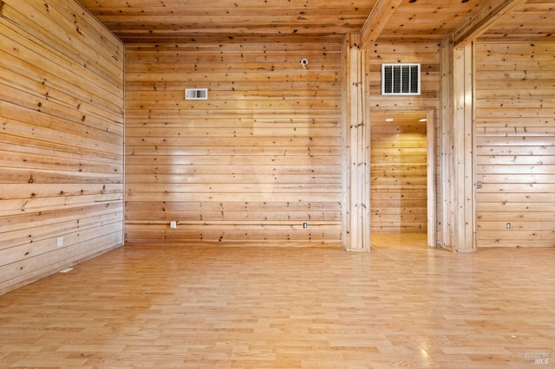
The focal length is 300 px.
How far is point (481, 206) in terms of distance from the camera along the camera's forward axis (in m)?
4.77

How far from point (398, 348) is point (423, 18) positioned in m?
4.19

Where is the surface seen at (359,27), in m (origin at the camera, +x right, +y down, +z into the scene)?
(1.17, -2.25, 4.34)

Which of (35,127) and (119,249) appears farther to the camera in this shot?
(119,249)

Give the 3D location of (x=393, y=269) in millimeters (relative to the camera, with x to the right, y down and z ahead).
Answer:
(1336, 986, 3498)

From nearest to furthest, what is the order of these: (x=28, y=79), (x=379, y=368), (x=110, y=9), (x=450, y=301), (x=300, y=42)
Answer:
1. (x=379, y=368)
2. (x=450, y=301)
3. (x=28, y=79)
4. (x=110, y=9)
5. (x=300, y=42)

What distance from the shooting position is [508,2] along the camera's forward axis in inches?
136

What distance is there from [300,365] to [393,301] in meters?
1.22

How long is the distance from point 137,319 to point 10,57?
105 inches

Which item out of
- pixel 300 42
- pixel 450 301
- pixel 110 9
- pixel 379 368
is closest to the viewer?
pixel 379 368

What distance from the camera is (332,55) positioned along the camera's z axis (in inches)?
189

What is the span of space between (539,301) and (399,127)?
4.33m

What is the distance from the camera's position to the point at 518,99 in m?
4.74

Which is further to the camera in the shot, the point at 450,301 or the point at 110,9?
the point at 110,9

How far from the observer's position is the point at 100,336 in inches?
76.9

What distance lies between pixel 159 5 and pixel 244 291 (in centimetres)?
359

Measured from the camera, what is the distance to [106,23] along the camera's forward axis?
13.9 ft

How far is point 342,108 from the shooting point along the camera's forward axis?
4773 millimetres

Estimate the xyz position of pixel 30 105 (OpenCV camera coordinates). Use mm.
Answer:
(-2451, -788, 3012)

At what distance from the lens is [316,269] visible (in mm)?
3510

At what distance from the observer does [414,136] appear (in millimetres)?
6297

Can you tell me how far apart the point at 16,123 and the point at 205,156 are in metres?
2.37

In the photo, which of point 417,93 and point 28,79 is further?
point 417,93
